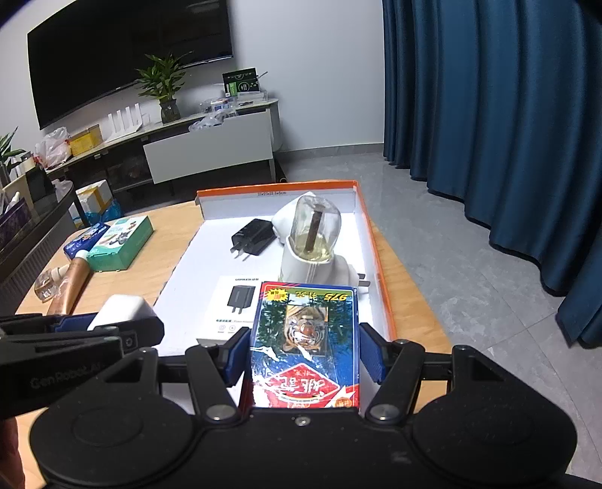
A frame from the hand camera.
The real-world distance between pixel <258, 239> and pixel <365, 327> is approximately 200 mm.
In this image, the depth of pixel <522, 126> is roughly 578 mm.
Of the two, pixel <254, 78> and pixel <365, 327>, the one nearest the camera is pixel <365, 327>.
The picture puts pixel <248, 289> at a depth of 223 mm.
